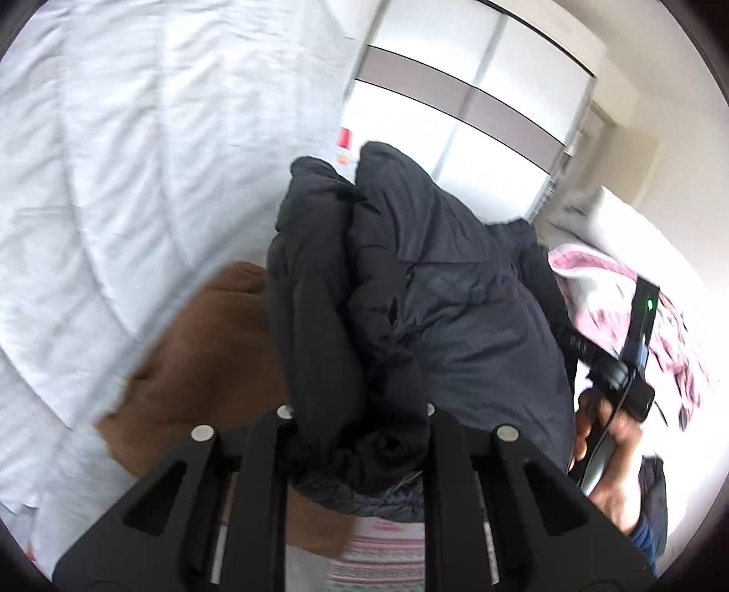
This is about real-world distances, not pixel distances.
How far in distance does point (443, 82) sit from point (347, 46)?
3.209ft

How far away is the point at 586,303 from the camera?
18.64 inches

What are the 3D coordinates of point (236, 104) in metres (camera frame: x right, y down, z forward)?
(-0.193, -0.298, 0.357)

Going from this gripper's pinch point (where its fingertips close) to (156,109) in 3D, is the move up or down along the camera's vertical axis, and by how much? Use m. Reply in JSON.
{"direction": "up", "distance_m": 0.231}

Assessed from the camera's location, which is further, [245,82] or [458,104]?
[458,104]

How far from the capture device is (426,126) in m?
1.745

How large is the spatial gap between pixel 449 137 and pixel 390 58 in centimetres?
74.1

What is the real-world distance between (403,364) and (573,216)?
0.834m

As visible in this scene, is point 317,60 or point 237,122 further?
point 317,60

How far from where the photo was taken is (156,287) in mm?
290

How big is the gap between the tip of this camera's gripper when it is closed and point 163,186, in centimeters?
30.5

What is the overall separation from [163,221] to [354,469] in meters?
0.343

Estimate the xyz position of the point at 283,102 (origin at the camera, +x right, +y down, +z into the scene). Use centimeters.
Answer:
(-16.2, -42.5, 52.9)

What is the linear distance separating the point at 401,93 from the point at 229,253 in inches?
72.20

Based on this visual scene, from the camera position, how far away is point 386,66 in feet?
4.997

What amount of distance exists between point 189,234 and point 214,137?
0.149 metres

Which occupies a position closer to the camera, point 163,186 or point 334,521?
point 334,521

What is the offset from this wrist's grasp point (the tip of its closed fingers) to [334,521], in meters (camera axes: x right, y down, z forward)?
(-0.018, 0.187, 0.066)

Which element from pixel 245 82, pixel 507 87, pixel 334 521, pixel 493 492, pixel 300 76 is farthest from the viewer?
pixel 507 87

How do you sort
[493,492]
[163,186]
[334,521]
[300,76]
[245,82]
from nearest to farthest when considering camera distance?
1. [493,492]
2. [334,521]
3. [163,186]
4. [245,82]
5. [300,76]

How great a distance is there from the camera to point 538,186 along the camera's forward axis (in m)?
1.811

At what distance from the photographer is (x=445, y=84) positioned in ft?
5.052

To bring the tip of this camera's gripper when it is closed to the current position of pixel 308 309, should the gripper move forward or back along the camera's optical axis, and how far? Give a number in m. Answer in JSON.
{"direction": "back", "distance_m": 0.041}

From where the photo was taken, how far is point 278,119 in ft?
1.742

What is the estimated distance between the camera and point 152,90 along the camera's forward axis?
18.4cm

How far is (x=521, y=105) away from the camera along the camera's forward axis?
4.877 feet

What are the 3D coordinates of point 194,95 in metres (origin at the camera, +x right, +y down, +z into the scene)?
(-0.206, -0.247, 0.255)
